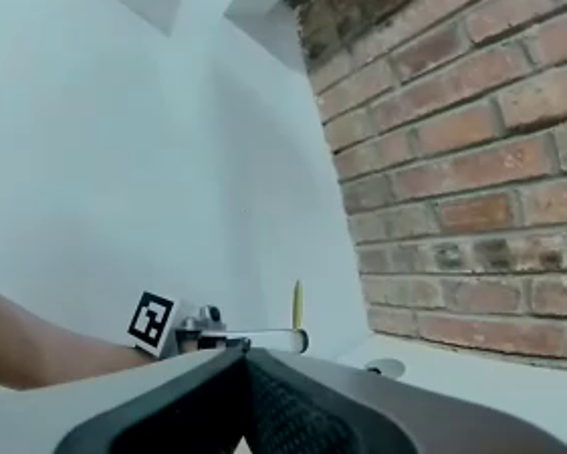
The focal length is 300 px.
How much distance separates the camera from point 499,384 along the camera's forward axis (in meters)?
0.339

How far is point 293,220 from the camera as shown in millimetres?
542

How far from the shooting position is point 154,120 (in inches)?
20.74

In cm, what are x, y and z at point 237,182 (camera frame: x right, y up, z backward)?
(-7.9, 7.6, -51.1)

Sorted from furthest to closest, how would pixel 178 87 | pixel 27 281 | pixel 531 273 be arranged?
pixel 178 87, pixel 27 281, pixel 531 273

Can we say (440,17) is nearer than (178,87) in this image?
Yes

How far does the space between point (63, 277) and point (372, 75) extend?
0.615m

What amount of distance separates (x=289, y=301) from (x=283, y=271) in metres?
0.057

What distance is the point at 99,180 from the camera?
484 mm

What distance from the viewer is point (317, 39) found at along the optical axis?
0.524m

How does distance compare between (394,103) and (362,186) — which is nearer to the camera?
(394,103)

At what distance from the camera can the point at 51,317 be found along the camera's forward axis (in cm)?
42.1

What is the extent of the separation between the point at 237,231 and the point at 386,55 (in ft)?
1.234

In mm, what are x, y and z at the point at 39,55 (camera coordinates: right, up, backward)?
(-466, 329, -431)

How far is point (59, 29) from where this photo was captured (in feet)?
1.476

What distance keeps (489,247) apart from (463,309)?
106mm

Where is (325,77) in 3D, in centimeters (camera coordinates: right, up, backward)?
(8.3, 27.9, -53.6)

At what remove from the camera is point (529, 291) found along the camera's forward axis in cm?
34.0

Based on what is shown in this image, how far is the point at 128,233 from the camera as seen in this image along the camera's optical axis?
19.73 inches

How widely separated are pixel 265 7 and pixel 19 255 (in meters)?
0.635

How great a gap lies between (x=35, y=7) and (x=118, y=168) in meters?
0.412

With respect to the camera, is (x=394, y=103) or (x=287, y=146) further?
(x=287, y=146)

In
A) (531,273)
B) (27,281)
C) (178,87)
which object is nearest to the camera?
(531,273)
